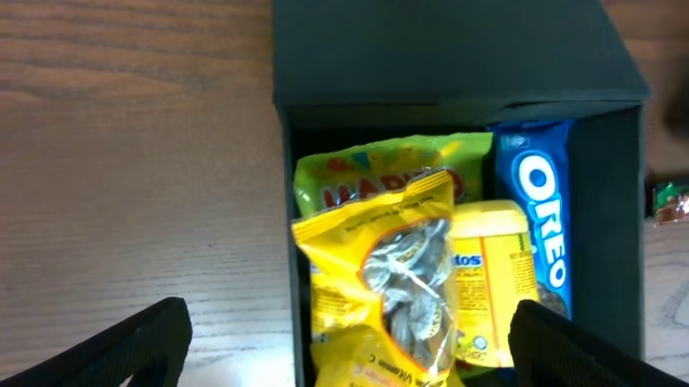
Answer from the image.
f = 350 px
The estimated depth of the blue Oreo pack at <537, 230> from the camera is 0.207 m.
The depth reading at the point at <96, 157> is 0.224 m.
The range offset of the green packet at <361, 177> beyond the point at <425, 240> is 0.031 m.
